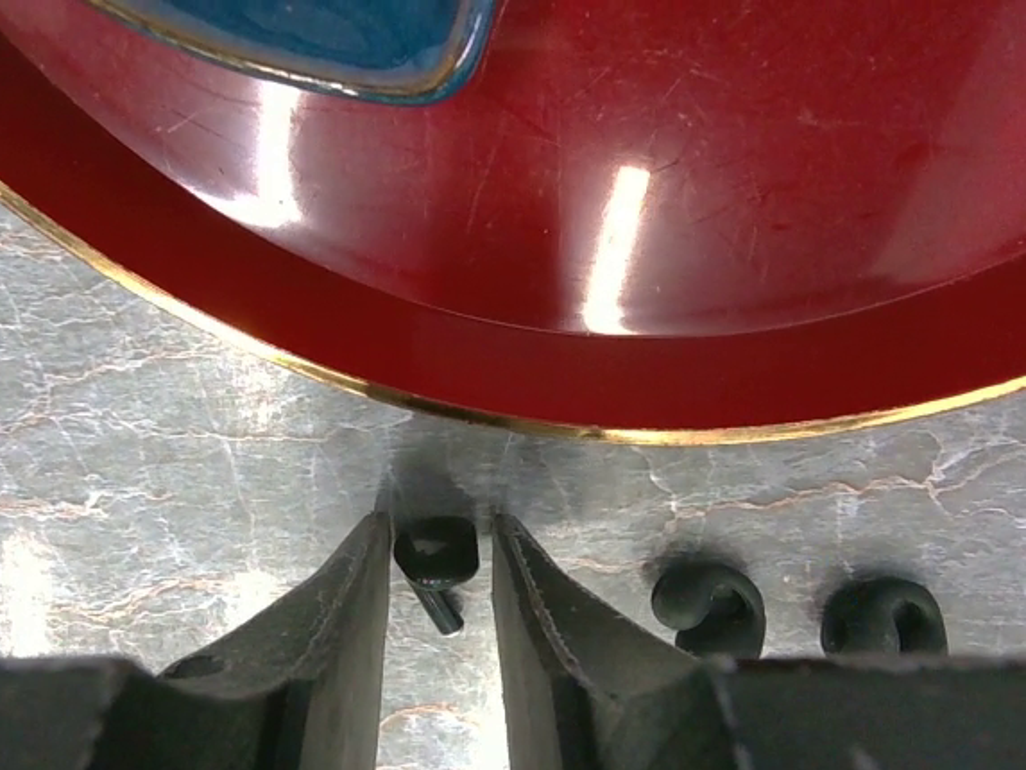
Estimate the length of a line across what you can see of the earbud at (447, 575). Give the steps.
Actual size ≈ 1.4 cm
Endpoints: (405, 575), (473, 575)
Size in pixels = 473 − 405 = 68 px
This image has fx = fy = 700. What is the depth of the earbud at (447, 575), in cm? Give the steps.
Depth = focal length × actual size / size in pixels = 700 × 1.4 / 68 = 14.4 cm
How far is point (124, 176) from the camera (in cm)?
11.4
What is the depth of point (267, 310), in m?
0.11
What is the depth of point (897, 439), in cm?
14.0
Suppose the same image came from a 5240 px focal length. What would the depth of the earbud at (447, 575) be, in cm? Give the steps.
Depth = focal length × actual size / size in pixels = 5240 × 1.4 / 68 = 107.9 cm
